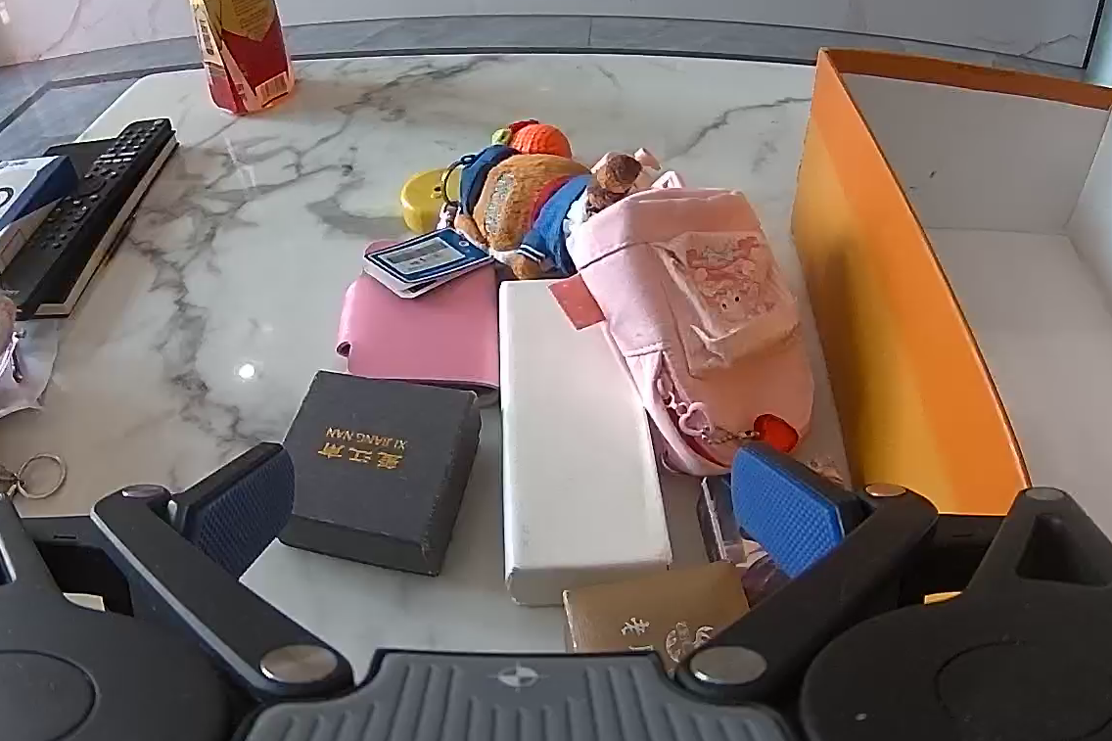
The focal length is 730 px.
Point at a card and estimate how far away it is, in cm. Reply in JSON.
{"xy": [427, 258], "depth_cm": 37.2}
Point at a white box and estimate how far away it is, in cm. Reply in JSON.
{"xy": [574, 456], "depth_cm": 27.4}
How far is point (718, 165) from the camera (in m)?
0.471
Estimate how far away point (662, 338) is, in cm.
26.7
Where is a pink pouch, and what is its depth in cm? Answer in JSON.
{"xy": [696, 322], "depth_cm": 27.2}
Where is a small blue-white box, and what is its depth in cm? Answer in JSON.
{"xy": [6, 205], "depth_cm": 41.6}
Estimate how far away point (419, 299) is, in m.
0.356
